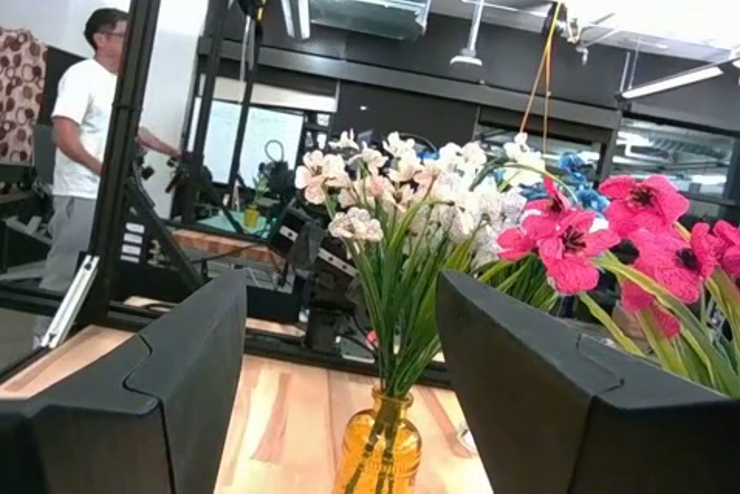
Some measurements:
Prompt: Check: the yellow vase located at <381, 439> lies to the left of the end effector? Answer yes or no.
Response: no

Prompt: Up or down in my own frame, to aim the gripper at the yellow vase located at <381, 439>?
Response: down

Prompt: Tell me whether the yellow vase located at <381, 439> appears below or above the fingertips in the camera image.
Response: below

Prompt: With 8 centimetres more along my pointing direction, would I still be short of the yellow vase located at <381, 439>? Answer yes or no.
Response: yes

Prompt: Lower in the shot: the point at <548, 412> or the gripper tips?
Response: the point at <548, 412>

